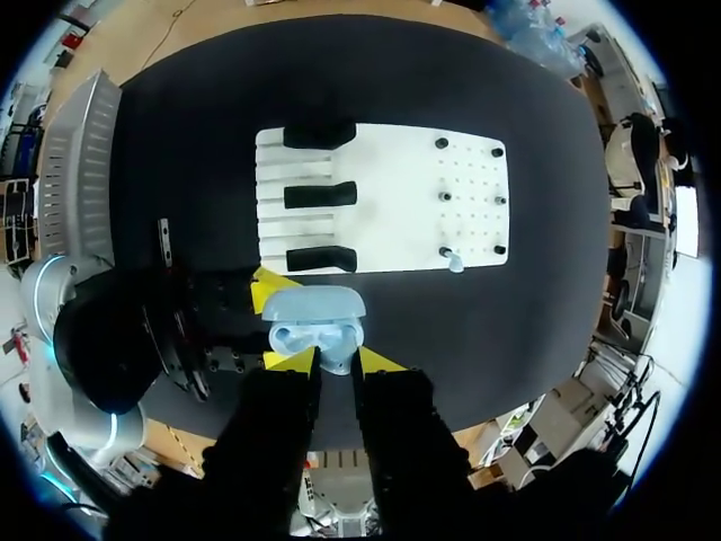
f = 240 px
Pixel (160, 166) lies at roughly 21.5 centimetres from the camera.
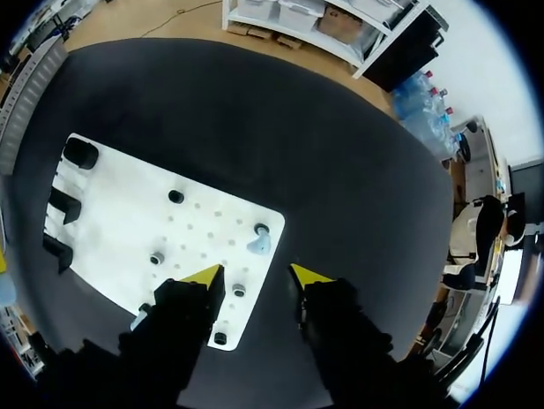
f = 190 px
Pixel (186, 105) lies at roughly 16.3 centimetres from the camera.
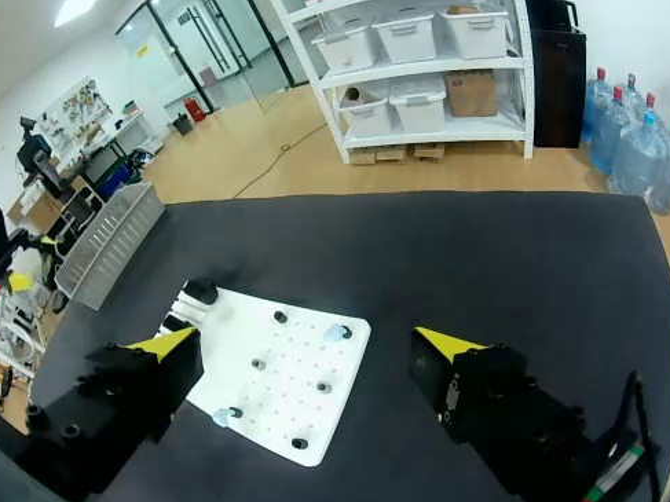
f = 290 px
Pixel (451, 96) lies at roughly 134.6 centimetres from the camera.
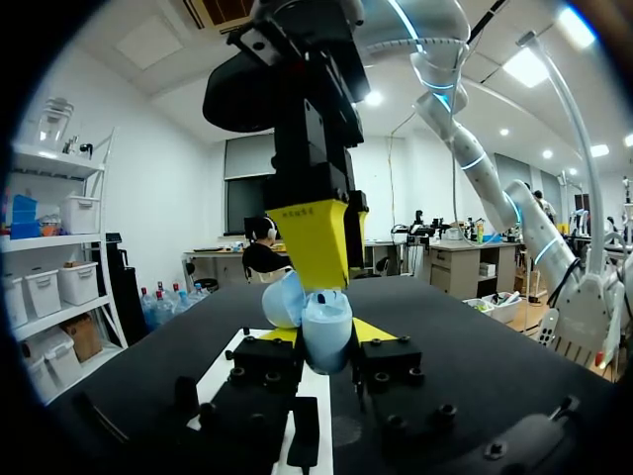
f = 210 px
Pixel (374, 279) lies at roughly 70.0 centimetres from the camera.
